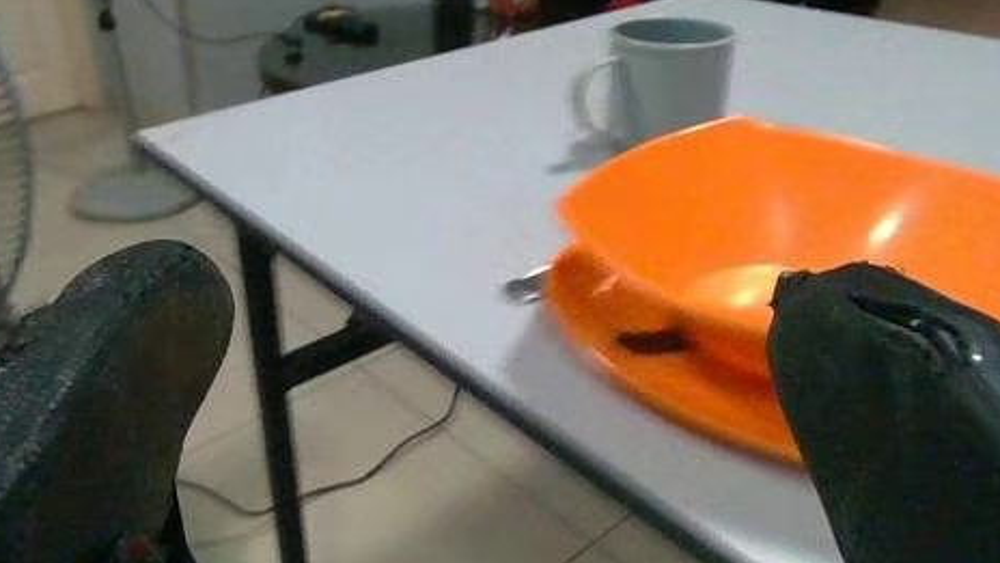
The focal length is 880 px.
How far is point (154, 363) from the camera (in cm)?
8.0
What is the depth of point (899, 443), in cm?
7.4
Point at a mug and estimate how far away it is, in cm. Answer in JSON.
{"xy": [667, 63], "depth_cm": 53.5}
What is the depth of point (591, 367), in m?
0.38
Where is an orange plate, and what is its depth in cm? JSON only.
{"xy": [710, 397], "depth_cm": 33.4}
